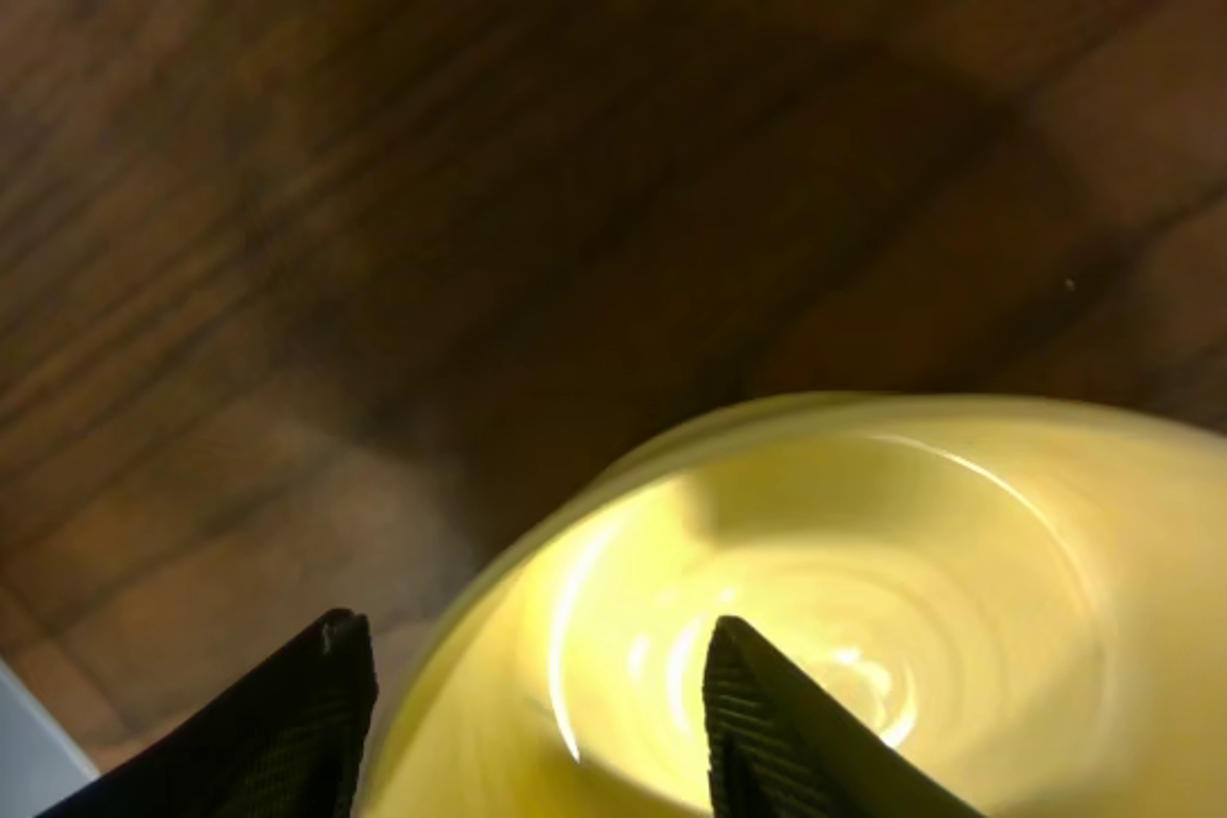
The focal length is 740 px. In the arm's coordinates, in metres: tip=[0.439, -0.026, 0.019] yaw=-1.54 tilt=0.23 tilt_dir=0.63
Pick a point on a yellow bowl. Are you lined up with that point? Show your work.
Yellow bowl: at (987, 553)
Going straight down, the gripper lands at: (548, 593)
Offset right in the picture ≈ 0.064 m
Offset up in the picture ≈ 0.010 m
Picture right, in the arm's axes = (cos(yaw), sin(yaw)) = (cos(-1.54), sin(-1.54)) = (0.031, -1.000)
Picture up, in the arm's axes = (-sin(yaw), cos(yaw)) = (1.000, 0.031)
Move = offset right × picture right + offset up × picture up = 0.064 × (0.031, -1.000) + 0.010 × (1.000, 0.031) = (0.012, -0.064) m
New position = tip + move = (0.439, -0.026) + (0.012, -0.064) = (0.451, -0.090) m
Distance to move = √(0.012² + (-0.064)²) = 0.065 m
Lined up (within 0.02 m)? 0.065 ≥ 0.02, so no
